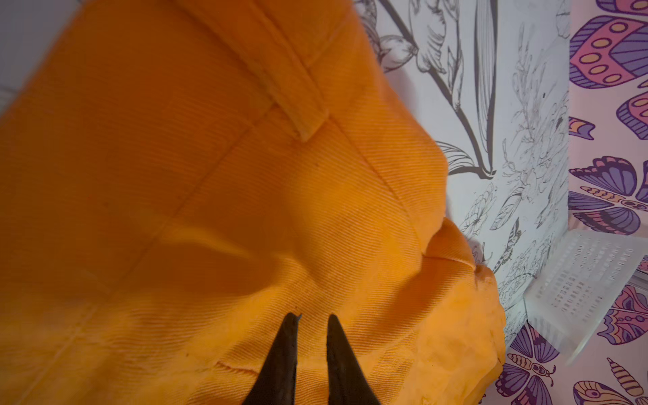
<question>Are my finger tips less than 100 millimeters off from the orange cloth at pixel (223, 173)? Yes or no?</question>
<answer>yes</answer>
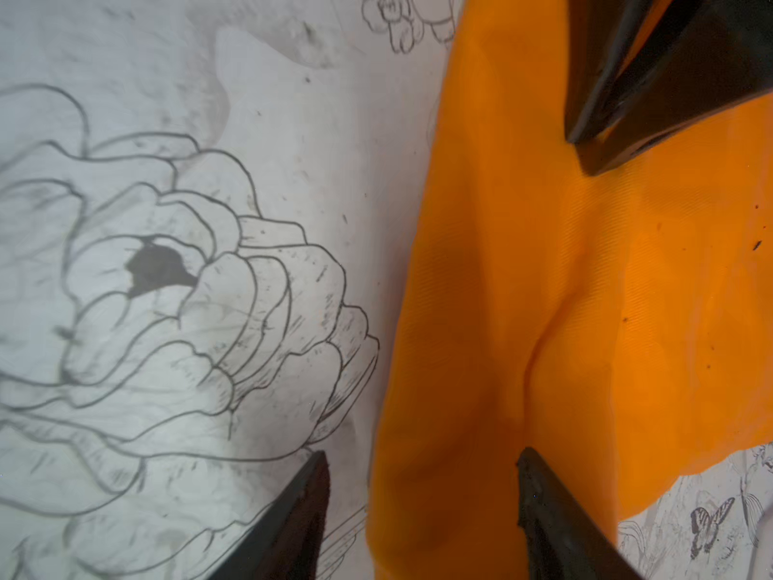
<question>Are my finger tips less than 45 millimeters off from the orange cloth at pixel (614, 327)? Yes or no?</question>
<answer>no</answer>
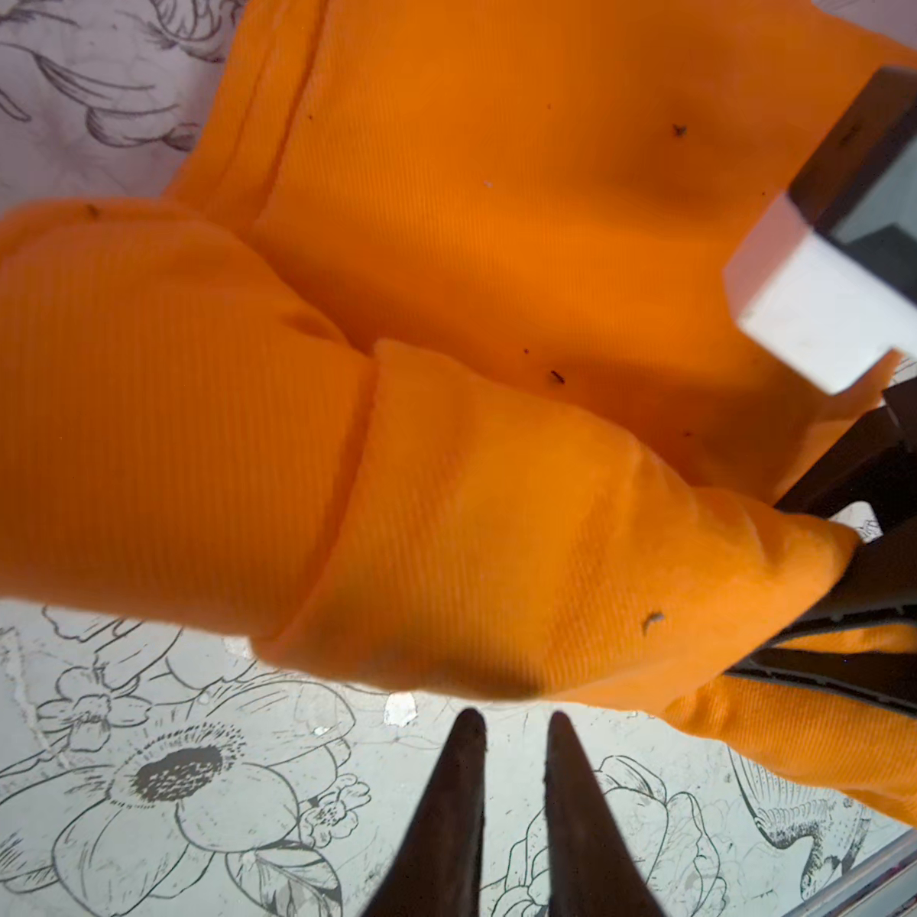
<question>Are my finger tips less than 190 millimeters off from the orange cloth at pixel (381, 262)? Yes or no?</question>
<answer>yes</answer>
